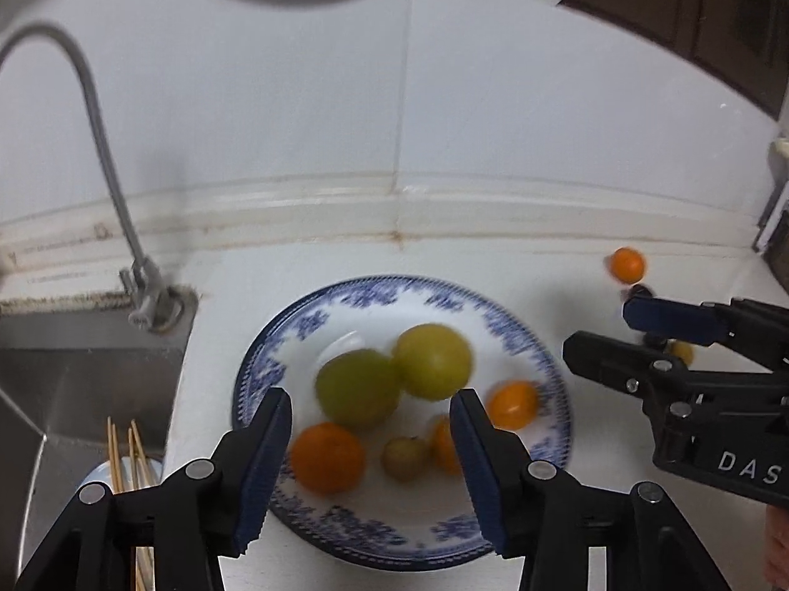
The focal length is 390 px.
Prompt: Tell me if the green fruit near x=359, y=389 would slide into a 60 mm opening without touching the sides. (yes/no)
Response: yes

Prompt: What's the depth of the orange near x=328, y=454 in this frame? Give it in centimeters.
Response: roughly 18.0 cm

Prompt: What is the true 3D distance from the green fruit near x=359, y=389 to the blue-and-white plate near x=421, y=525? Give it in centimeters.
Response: roughly 8.3 cm

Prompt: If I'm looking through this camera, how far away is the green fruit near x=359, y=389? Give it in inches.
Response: roughly 8.0 in

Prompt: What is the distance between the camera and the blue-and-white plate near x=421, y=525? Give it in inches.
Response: roughly 7.0 in

